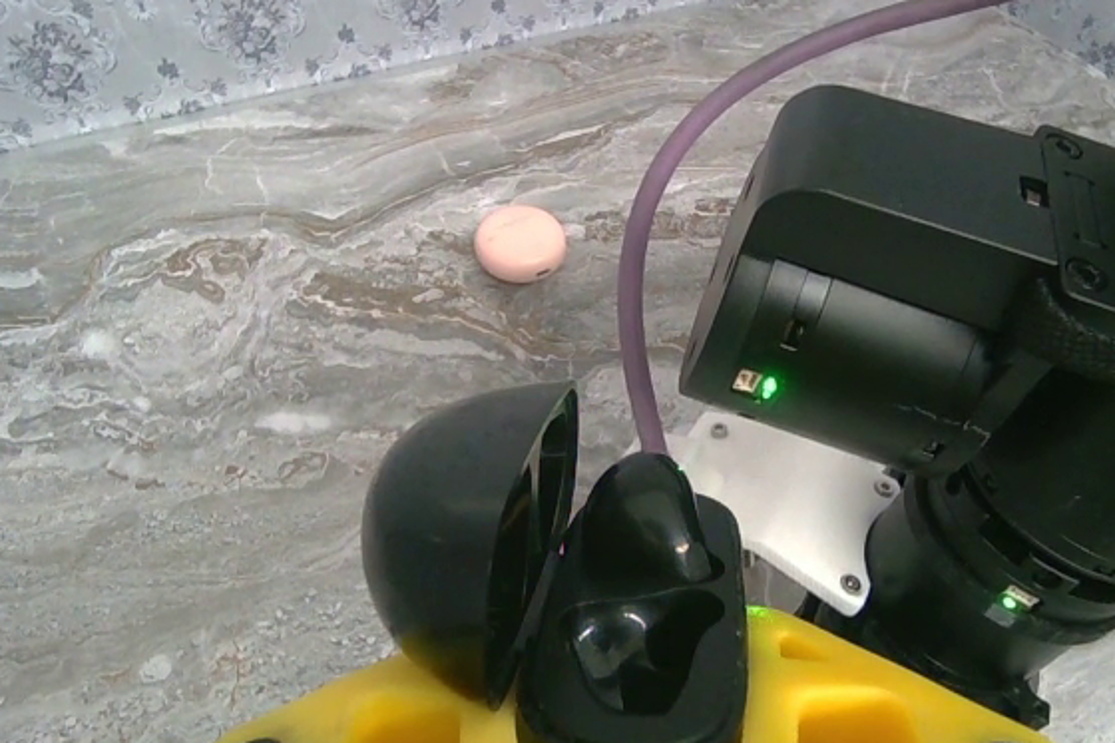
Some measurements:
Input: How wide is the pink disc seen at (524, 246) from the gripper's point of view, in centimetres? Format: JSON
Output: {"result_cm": 4.9}
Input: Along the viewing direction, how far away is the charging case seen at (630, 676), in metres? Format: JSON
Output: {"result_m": 0.073}
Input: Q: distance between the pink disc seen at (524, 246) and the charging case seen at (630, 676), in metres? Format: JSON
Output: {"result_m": 0.360}
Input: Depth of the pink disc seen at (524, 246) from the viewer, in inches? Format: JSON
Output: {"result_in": 16.4}
